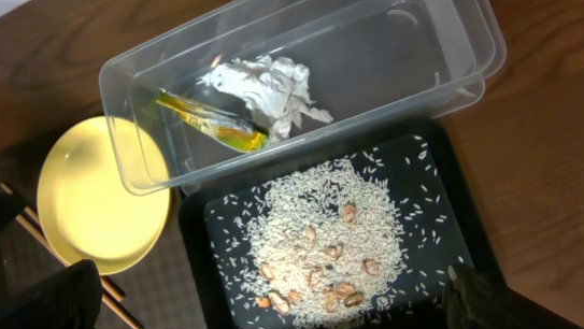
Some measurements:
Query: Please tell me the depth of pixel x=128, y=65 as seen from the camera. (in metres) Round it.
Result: Pixel x=128, y=65 sits about 0.32 metres away.
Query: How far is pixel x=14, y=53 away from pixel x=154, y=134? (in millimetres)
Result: It comes to 291 millimetres.
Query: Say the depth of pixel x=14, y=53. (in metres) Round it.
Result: Roughly 0.46 metres.
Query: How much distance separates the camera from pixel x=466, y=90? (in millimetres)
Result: Maybe 340 millimetres.
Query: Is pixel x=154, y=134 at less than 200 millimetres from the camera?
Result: no
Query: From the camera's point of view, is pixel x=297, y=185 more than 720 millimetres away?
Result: no
